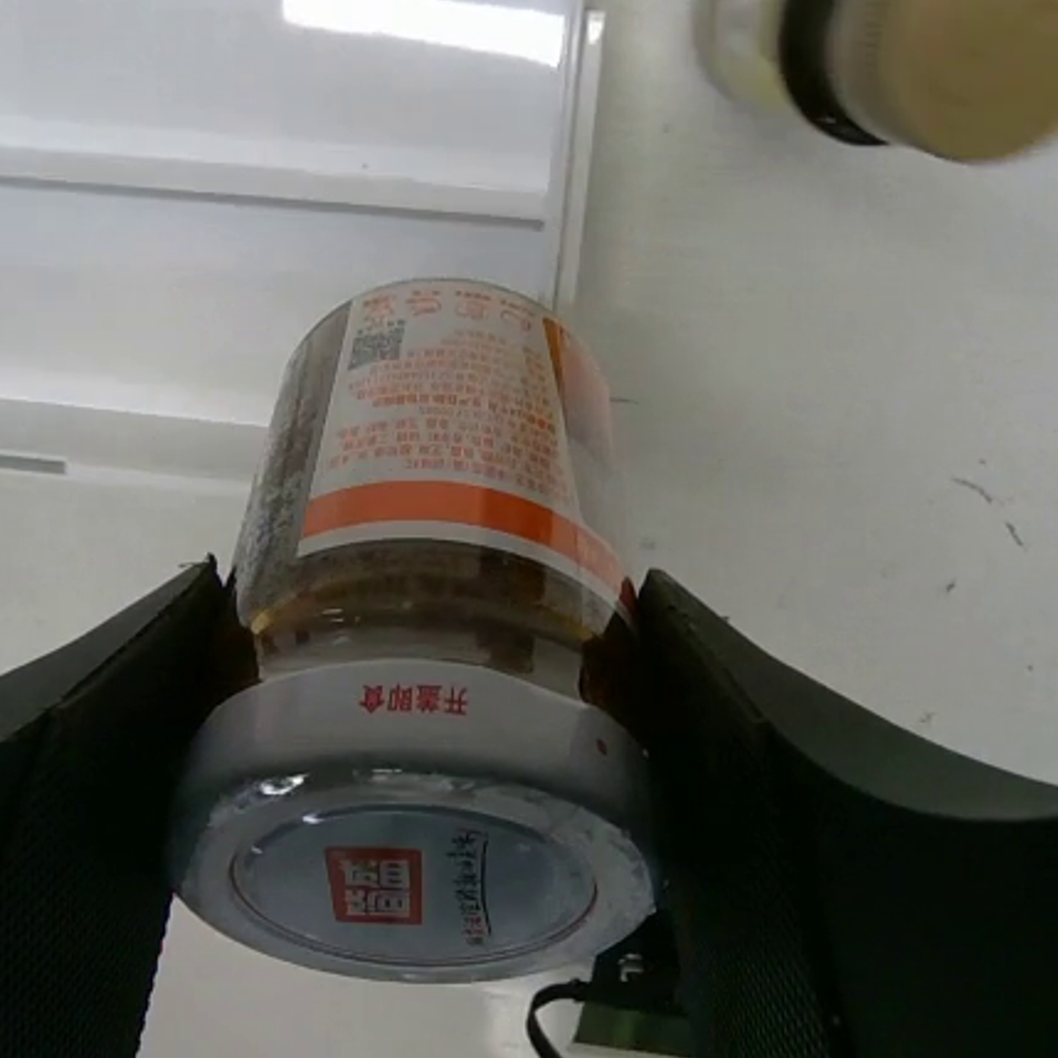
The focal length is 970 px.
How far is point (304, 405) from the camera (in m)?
0.15
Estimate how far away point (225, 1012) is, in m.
0.46
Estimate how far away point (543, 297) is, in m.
0.27
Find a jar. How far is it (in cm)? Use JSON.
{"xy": [413, 800], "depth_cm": 10.1}
